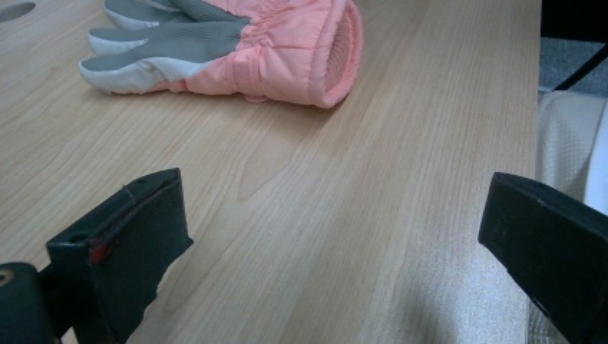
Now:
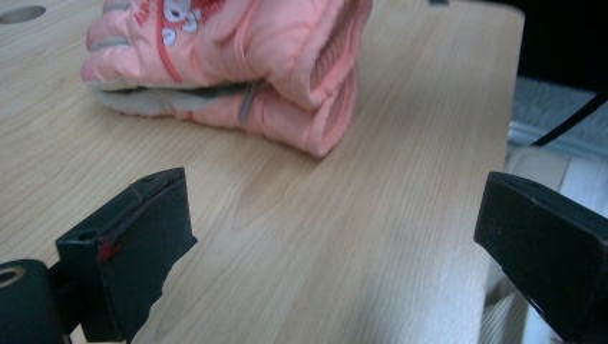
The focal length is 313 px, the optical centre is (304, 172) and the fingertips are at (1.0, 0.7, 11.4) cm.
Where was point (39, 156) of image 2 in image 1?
[34, 145]
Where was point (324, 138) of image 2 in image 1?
[331, 91]
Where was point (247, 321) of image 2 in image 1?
[260, 295]
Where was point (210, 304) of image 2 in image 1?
[219, 278]
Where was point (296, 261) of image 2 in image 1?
[310, 225]
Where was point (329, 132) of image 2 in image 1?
[335, 86]
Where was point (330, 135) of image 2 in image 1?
[337, 89]
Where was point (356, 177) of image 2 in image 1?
[370, 132]
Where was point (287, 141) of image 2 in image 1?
[291, 100]
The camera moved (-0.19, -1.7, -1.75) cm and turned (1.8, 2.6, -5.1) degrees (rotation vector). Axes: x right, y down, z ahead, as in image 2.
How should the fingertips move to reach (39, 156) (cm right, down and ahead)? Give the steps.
In image 1: (34, 145)
Lens distortion: small
Corrected for the turn = (34, 145) rotated by (-1.8, -2.6, 5.1) degrees = (12, 129)
Disparity in x = 12 - 39 = -27 px
Pixels from centre = 12 - 304 = -292 px
Depth = (focal length * move right - pixels from centre * move ahead) / disparity = (313 * (-0.19) - (-292) * (-1.75)) / (-27) = (-59.47 - 511) / (-27) = -570.47 / (-27) = 21.1 cm
Right of the camera ~ -18.1 cm
Down from the camera ~ -1.1 cm
Offset = (right, down, depth) - fingertips = (-18.1, -1.1, 21.1) - (1.0, 0.7, 11.4) = (-19.1, -1.8, 9.7) cm
Would closing now pinch that exact spot? no
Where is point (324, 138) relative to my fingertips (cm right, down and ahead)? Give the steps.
In image 1: (331, 91)
Lens distortion: small
Corrected for the turn = (331, 91) rotated by (-1.8, -2.6, 5.1) degrees = (323, 104)
Disparity in y = 104 - 138 = -34 px
Pixels from centre = 104 - 172 = -68 px
Depth = (focal length * move down - pixels from centre * move ahead) / disparity = (313 * (-1.7) - (-68) * (-1.75)) / (-34) = (-532.1 - 119) / (-34) = -651.1 / (-34) = 19.2 cm
Right of the camera = (x - centre x) * depth / focal length = (324 - 304) * 19.2 / 313 = 1.2 cm
Down from the camera = (y - centre y) * depth / focal length = (138 - 172) * 19.2 / 313 = -2.1 cm
Offset = (right, down, depth) - fingertips = (1.2, -2.1, 19.2) - (1.0, 0.7, 11.4) = (0.2, -2.8, 7.8) cm
Would closing now pinch that exact spot? no
